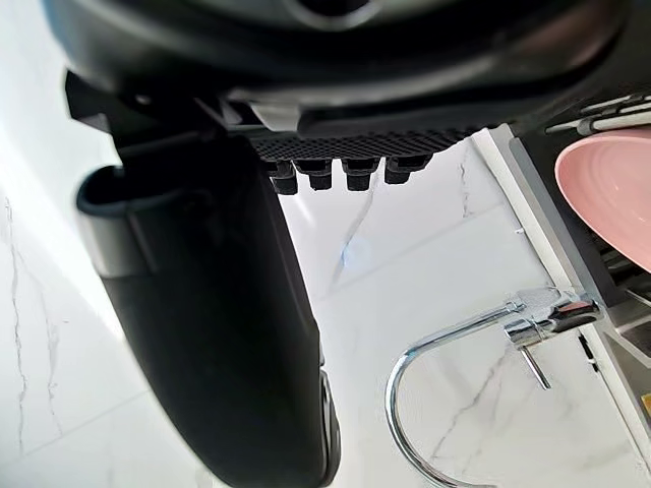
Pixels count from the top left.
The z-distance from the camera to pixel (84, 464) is 59.5 centimetres.
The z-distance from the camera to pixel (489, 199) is 47.4 centimetres.
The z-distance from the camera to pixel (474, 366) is 53.4 centimetres.
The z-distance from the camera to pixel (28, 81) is 45.9 centimetres.
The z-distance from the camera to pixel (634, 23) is 5.6 centimetres.
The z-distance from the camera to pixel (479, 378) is 53.7 centimetres.
